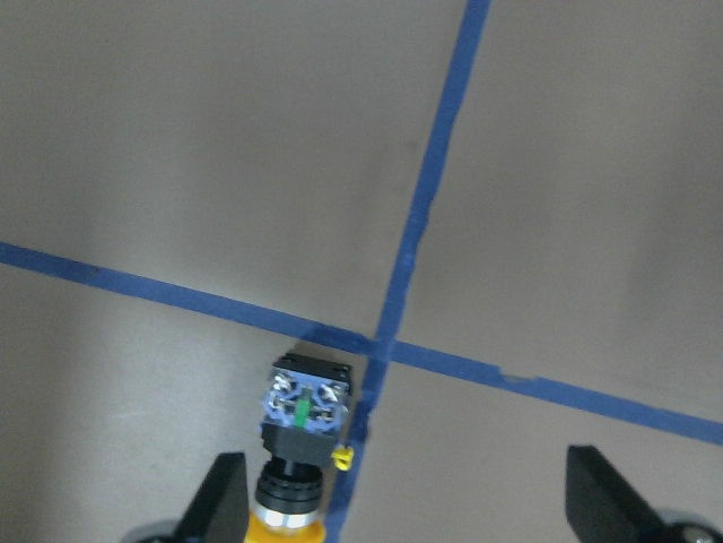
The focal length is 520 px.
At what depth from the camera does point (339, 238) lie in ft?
0.777

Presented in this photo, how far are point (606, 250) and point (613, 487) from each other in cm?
13.4

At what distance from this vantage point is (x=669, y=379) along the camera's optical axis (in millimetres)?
233

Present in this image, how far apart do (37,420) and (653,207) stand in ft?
0.985

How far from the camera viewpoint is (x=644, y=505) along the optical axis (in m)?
0.113

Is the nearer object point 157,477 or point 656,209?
point 656,209

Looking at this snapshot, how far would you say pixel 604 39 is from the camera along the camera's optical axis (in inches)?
8.85

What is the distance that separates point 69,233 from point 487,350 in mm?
200

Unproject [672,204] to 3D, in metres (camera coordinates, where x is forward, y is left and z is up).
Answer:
(0.228, -0.135, 0.030)

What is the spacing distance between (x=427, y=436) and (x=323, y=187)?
0.123 metres

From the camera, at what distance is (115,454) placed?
0.819ft

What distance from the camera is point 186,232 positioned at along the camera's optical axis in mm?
240

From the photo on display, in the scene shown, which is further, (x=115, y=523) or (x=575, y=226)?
(x=115, y=523)

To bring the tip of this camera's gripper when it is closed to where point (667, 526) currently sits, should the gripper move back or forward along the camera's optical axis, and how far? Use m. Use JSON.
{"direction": "back", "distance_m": 0.052}

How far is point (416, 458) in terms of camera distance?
24.1 cm

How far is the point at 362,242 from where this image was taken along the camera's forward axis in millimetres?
236

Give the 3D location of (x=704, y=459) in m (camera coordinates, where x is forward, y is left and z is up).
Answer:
(0.234, -0.153, -0.084)

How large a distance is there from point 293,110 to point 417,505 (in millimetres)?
189

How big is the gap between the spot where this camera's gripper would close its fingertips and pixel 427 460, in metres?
0.087

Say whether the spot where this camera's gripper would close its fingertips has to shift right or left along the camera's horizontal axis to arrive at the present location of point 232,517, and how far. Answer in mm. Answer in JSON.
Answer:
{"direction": "left", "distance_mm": 45}

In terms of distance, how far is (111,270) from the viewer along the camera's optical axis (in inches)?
9.59

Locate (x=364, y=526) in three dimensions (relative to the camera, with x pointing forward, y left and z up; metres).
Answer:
(0.245, -0.001, -0.118)

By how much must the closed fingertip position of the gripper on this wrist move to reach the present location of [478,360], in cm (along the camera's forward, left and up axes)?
(7.6, -4.0, 1.9)

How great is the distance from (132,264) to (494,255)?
0.542 feet
